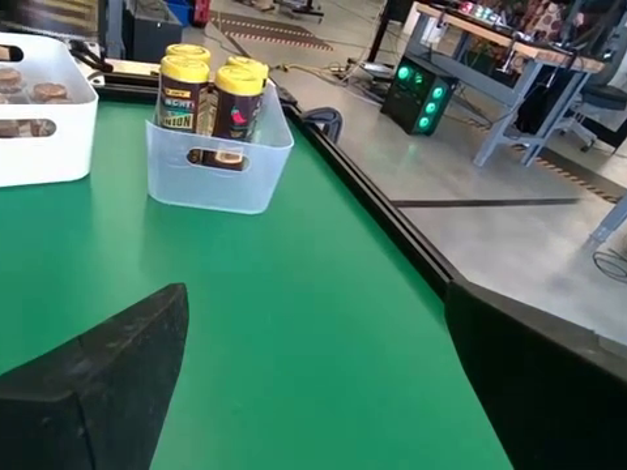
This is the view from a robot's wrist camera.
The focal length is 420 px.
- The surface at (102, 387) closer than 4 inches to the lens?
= Yes.
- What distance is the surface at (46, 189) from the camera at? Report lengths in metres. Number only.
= 0.371
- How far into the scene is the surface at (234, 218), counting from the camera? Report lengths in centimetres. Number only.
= 42.1
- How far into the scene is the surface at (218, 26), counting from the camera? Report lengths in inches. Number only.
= 159.3
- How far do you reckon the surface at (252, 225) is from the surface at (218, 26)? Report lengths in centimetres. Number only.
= 424.0
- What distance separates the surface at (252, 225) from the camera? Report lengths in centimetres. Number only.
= 42.2
